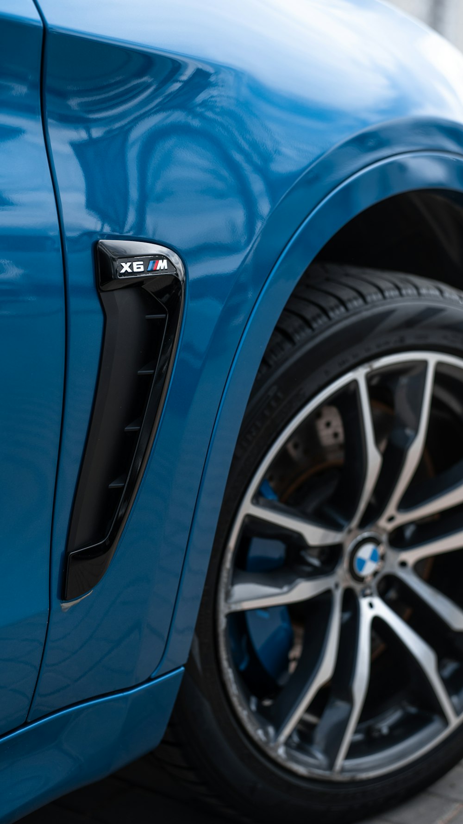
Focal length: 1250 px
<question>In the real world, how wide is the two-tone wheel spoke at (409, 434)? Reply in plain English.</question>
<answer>I'd estimate 4 cm.</answer>
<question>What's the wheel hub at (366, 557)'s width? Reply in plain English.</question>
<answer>7 cm, roughly.</answer>
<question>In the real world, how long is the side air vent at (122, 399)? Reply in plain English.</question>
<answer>38 cm, roughly.</answer>
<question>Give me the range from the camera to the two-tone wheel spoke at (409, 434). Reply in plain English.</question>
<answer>Around 171 cm.</answer>
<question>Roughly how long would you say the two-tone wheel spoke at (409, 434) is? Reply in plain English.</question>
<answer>Somewhere around 24 cm.</answer>
